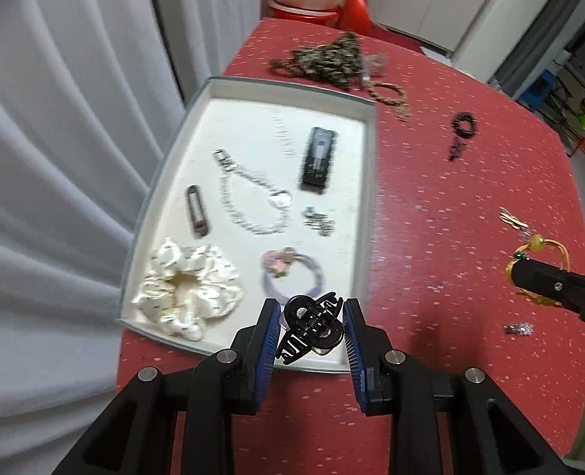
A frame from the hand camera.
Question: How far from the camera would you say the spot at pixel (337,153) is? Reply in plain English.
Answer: About 288 mm.

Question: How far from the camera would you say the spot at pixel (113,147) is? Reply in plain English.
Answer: About 322 mm.

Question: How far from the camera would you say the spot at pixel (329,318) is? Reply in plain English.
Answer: About 111 mm.

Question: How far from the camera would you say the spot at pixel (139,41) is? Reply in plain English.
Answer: About 290 mm.

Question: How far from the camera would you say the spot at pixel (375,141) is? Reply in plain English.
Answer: About 263 mm.

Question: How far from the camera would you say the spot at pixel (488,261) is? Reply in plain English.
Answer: About 264 mm.

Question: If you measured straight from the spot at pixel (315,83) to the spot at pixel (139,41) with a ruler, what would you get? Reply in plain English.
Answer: 305 mm

